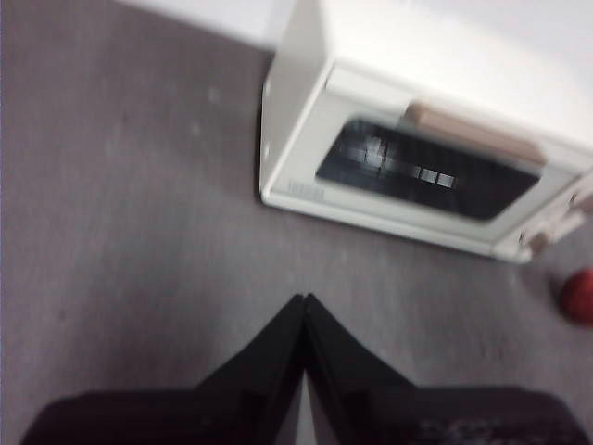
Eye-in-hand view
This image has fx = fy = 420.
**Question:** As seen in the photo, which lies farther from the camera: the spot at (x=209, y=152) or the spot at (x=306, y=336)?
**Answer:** the spot at (x=209, y=152)

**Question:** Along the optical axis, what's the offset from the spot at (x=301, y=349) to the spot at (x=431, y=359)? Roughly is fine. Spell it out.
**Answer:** thirty-two centimetres

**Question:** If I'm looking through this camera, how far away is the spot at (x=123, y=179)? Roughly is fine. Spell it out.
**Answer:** forty-two centimetres

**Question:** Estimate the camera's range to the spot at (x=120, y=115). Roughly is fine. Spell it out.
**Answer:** forty-seven centimetres

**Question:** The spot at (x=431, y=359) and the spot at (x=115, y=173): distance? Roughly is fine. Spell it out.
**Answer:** thirty-seven centimetres

